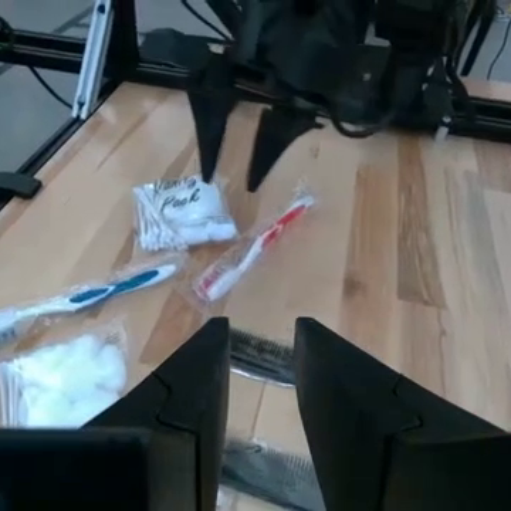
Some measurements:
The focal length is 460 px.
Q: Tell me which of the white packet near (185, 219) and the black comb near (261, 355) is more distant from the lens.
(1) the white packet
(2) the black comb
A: 1
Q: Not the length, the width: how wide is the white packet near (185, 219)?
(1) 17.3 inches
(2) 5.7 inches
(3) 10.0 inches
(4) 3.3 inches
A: 4
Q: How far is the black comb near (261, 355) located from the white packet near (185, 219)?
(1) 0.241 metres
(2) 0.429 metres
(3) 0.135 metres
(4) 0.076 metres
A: 3
